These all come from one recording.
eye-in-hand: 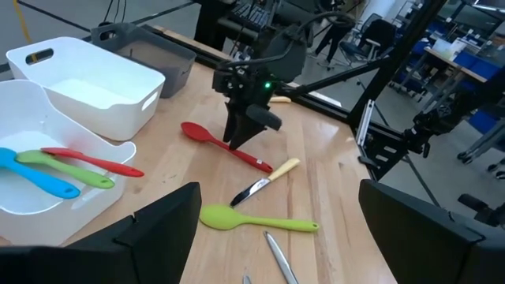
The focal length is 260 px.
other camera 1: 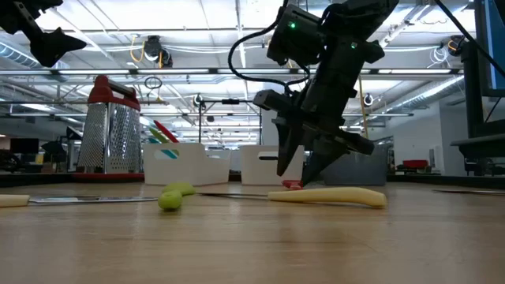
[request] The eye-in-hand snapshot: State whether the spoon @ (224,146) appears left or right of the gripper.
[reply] left
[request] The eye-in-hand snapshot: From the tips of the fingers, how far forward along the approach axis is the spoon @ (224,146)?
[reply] 14.7 inches
